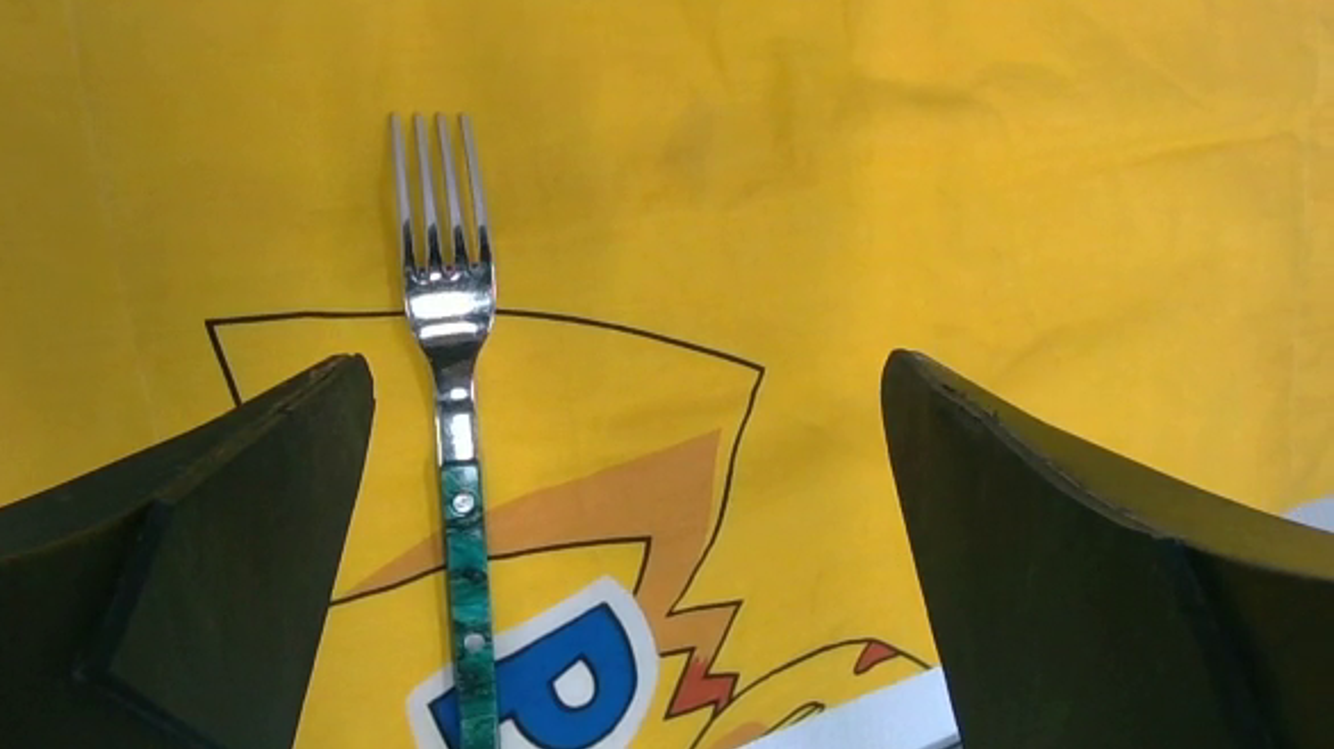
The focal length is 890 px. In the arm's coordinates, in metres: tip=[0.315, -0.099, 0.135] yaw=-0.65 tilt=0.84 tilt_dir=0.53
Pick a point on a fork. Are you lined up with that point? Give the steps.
Fork: at (447, 290)
Going straight down, the gripper lands at: (478, 293)
Error right in the picture ~ -0.008 m
Error up in the picture ~ 0.001 m
Picture right, in the arm's axes = (cos(yaw), sin(yaw)) = (cos(-0.65), sin(-0.65)) = (0.796, -0.605)
Picture up, in the arm's axes = (-sin(yaw), cos(yaw)) = (0.605, 0.796)
Move = error right * picture right + error up * picture up = -0.008 * (0.796, -0.605) + 0.001 * (0.605, 0.796) = (-0.006, 0.006) m
Goal = tip + move = (0.315, -0.099) + (-0.006, 0.006) = (0.309, -0.093) m
Length of the move = sqrt((-0.006)**2 + 0.006**2) = 0.008 m
Lined up (within 0.02 m)? 0.008 < 0.02, so yes
